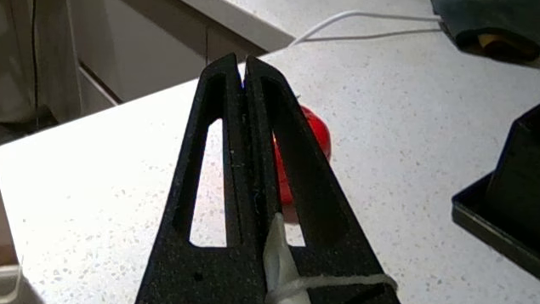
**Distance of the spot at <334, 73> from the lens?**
0.567 m

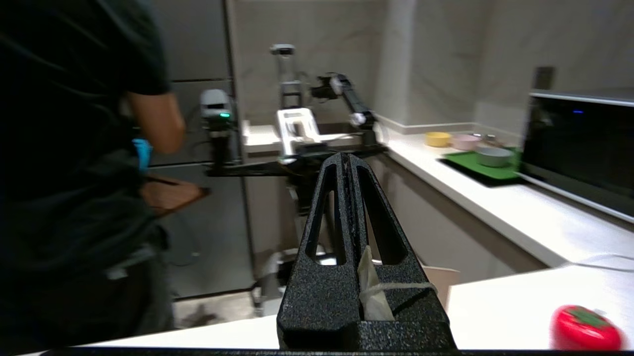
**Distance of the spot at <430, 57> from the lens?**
1.502 m

